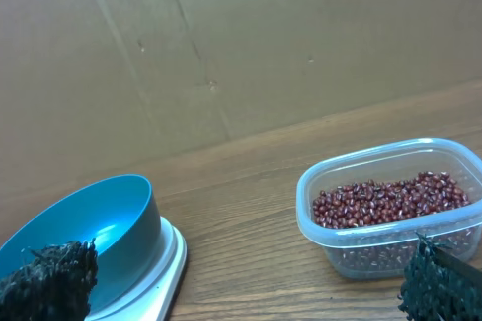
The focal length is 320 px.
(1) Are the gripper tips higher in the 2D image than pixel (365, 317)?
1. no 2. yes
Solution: 2.
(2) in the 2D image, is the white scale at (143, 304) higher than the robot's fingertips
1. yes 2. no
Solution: 2.
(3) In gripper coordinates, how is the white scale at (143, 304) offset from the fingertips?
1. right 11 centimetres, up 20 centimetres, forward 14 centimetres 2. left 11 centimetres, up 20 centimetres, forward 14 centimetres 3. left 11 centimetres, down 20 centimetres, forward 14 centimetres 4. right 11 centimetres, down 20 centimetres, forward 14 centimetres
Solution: 3.
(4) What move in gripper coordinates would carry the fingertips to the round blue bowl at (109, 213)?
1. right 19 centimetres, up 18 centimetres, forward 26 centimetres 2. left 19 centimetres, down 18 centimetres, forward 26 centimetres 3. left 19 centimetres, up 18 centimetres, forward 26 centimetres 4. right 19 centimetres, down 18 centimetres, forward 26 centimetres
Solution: 2.
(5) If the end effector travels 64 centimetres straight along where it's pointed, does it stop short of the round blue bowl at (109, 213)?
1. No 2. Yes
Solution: 1.
